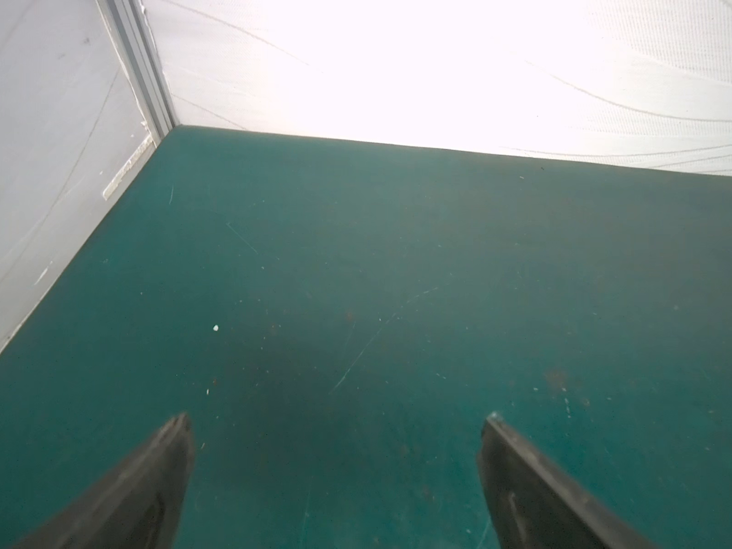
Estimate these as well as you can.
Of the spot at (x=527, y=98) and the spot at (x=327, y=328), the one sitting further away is the spot at (x=527, y=98).
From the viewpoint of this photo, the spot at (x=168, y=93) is fifteen inches away.
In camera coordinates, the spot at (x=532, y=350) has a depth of ten inches.
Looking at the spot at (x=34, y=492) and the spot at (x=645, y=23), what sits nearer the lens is the spot at (x=34, y=492).
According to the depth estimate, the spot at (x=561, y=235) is fourteen inches from the camera.
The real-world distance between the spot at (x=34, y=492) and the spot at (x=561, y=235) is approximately eighteen inches.
